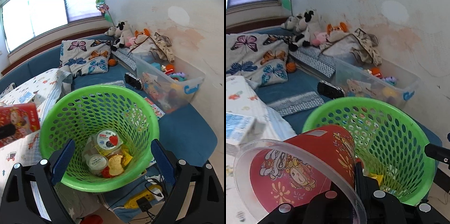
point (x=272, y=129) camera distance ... 25.7 centimeters.
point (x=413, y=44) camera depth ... 71.3 centimeters.
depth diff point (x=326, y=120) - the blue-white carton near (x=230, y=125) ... 12.8 centimeters.
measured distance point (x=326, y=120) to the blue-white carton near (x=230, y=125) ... 20.0 centimeters.
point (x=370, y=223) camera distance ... 5.6 centimeters.
